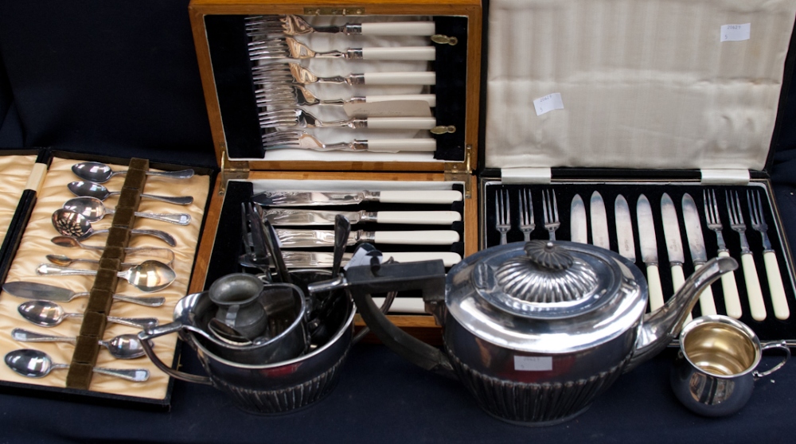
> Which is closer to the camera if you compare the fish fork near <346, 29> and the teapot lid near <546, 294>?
the teapot lid
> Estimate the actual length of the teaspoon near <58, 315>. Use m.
about 0.124 m
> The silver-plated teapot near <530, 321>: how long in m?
about 0.269 m
